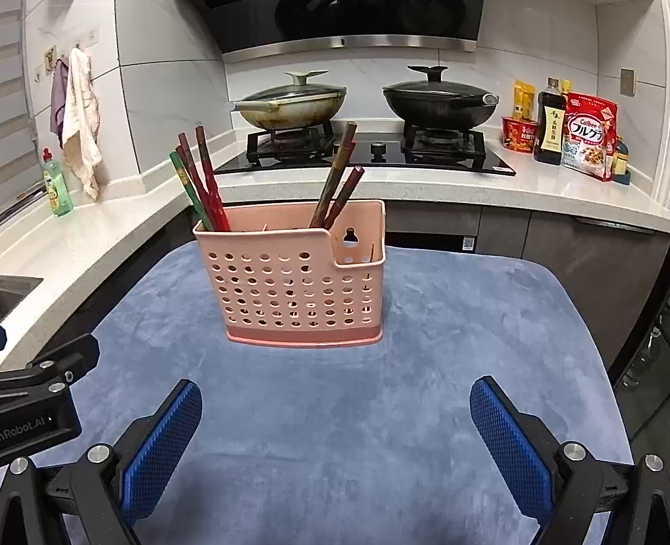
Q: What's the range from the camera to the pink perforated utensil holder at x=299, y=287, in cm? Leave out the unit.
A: 32.0
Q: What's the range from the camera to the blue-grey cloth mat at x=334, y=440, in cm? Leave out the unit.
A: 26.5
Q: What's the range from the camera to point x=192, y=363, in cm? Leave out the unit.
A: 34.6
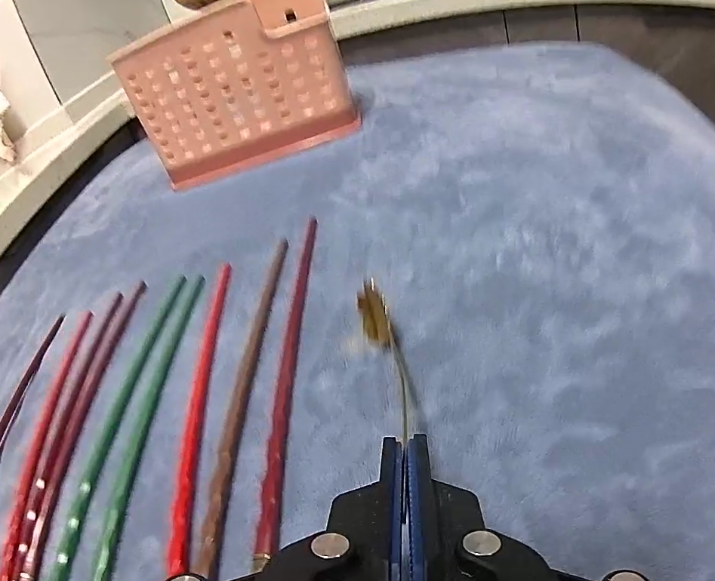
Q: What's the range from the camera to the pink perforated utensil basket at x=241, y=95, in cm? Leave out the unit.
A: 35.1
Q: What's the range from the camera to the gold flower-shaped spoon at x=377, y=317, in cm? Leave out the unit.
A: 20.8
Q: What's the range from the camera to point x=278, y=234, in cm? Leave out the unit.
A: 29.1
